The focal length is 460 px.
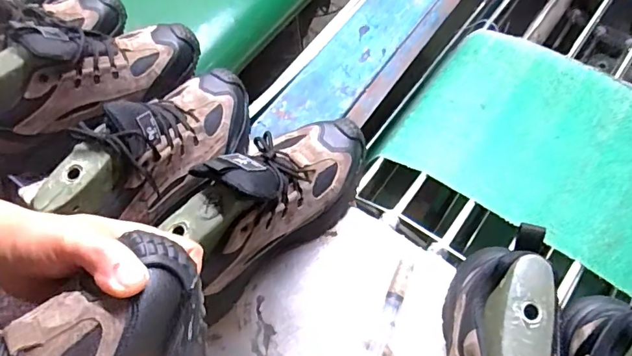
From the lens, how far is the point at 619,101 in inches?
25.75

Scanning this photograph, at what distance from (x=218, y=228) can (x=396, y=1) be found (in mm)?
522

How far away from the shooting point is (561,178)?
60.8 cm

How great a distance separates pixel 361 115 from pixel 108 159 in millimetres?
334

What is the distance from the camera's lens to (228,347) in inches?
20.22

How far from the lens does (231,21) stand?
0.767 meters

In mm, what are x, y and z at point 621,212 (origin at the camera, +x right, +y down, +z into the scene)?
(383, 43, 581)

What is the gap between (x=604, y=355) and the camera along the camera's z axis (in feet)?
1.255

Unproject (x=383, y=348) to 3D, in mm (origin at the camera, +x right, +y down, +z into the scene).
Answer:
(71, 180, 491)

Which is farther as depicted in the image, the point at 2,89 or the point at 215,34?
the point at 215,34

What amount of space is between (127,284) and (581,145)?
1.977 ft

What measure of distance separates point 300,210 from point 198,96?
19.8 cm

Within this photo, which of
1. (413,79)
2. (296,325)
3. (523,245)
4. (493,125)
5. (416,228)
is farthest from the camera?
(413,79)

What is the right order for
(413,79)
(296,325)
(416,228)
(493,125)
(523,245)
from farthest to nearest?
(413,79) > (493,125) > (416,228) > (296,325) > (523,245)

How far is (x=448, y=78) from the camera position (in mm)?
727

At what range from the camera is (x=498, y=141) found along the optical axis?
2.096 ft

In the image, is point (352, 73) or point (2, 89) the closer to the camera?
point (2, 89)

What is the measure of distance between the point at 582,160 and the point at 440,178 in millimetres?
189

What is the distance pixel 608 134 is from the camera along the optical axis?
633 mm

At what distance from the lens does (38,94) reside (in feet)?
1.774

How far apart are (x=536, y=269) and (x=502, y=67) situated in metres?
0.413

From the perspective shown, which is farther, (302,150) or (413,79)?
(413,79)

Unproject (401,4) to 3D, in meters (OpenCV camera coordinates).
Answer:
(0.139, -0.281, 0.755)
